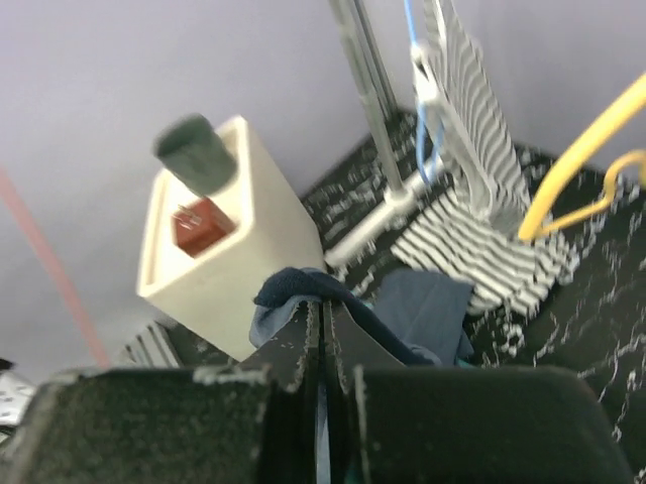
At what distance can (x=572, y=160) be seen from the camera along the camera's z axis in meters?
0.204

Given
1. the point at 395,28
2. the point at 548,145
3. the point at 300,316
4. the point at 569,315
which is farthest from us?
the point at 395,28

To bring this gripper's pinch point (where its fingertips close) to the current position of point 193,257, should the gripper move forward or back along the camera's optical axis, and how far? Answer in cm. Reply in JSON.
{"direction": "forward", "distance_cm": 34.2}

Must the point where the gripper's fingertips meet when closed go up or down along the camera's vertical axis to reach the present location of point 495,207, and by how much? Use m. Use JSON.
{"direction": "up", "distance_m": 0.060}

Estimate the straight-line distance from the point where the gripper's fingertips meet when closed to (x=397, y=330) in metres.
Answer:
0.456

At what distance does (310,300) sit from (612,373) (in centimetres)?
51.6

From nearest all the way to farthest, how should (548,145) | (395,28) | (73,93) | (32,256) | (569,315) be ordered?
(569,315) → (73,93) → (32,256) → (548,145) → (395,28)

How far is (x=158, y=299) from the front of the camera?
51.7cm

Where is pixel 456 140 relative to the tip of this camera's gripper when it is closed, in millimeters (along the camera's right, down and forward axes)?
(116, -113, 199)

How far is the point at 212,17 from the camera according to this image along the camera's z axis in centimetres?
64.2

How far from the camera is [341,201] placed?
844 millimetres

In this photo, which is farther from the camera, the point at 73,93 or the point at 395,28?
the point at 395,28

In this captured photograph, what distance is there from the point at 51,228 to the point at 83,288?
5.27 inches

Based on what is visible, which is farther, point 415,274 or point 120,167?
point 120,167

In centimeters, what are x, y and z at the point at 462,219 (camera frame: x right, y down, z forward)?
(23.1, -4.6, 67.3)

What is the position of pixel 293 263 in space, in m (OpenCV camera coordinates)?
(-0.047, 0.024, 0.554)

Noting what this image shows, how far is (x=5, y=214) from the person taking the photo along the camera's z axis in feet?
1.958

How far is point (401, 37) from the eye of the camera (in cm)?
77.7

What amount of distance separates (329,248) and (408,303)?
234 millimetres

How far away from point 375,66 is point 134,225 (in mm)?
604

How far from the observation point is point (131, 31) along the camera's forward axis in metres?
0.586

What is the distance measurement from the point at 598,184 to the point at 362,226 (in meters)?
0.395

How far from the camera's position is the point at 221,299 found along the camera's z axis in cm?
54.0

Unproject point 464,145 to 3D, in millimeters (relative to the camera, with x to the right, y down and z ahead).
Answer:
(125, -91, 356)

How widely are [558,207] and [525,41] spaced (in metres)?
0.261

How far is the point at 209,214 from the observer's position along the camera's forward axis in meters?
0.477

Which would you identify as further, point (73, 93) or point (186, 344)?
point (186, 344)
